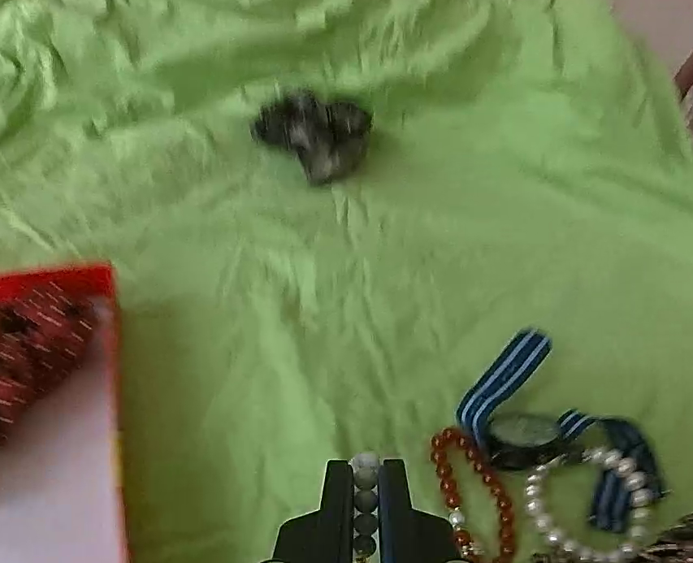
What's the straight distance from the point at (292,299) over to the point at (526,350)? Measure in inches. 5.2
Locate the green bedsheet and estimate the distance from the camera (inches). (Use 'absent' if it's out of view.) (370,289), 11.9 inches
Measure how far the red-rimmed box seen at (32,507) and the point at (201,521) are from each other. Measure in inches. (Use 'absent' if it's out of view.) 3.0
